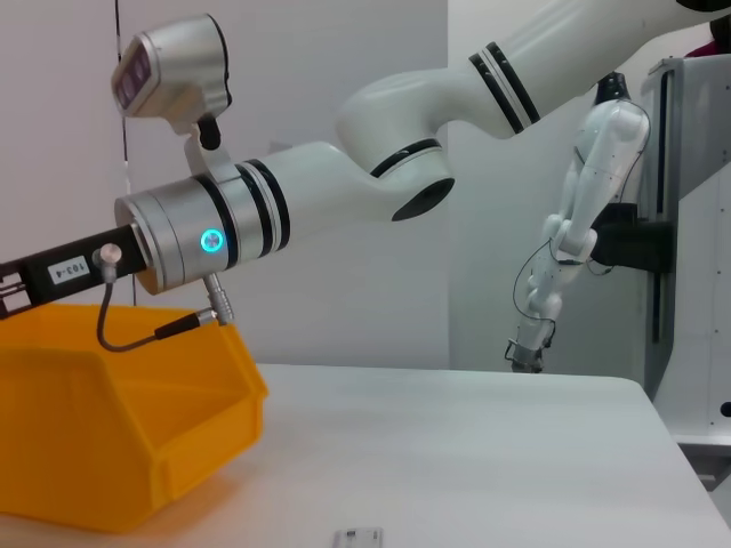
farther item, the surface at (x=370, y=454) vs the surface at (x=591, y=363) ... The surface at (x=591, y=363)
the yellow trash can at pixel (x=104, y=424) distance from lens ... 41.0 cm
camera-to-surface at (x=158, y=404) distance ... 54.1 cm
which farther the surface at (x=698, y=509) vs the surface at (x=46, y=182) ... The surface at (x=46, y=182)
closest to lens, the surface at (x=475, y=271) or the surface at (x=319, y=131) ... The surface at (x=319, y=131)
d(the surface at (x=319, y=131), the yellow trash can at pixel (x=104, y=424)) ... 50.0 cm
